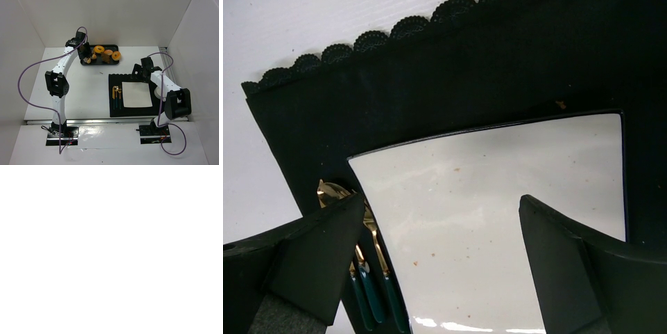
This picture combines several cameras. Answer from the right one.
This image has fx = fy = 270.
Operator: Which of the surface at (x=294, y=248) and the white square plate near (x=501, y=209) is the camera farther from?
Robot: The white square plate near (x=501, y=209).
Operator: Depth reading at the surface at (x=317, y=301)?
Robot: 10.0 cm.
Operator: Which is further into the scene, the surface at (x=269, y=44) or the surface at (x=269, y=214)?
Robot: The surface at (x=269, y=214).
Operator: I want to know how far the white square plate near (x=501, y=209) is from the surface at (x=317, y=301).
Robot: 16.0 cm.
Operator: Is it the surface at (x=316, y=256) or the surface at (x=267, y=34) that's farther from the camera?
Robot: The surface at (x=267, y=34).
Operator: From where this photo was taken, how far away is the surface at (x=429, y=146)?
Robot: 22.1 cm.
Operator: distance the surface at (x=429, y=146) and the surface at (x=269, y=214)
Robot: 24.3 cm.
